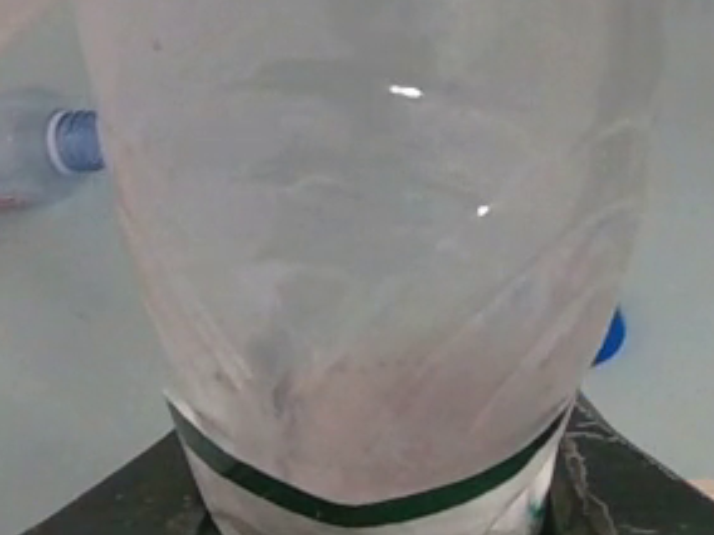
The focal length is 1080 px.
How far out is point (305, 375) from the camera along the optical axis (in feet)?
0.261

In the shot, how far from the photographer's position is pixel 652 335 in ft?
1.218

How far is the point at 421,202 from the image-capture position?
0.079m

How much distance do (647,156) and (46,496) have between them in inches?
10.54

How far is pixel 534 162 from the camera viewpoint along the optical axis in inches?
3.24

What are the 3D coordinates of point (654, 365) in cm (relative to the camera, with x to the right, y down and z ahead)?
(10.2, 3.3, 36.3)

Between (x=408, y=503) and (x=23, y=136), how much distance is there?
473mm

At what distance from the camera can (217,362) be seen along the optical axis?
0.083 m

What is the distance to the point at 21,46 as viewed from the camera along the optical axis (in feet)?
2.207

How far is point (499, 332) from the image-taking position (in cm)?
8.2

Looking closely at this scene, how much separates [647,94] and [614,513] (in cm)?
36.4

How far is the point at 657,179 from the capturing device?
16.38 inches

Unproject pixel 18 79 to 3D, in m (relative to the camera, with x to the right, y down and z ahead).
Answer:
(-0.198, -0.112, 0.647)

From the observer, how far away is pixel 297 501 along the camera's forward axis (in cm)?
8.3

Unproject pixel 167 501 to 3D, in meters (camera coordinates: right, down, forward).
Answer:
(-0.016, 0.020, 0.093)

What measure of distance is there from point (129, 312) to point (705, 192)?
0.246 m
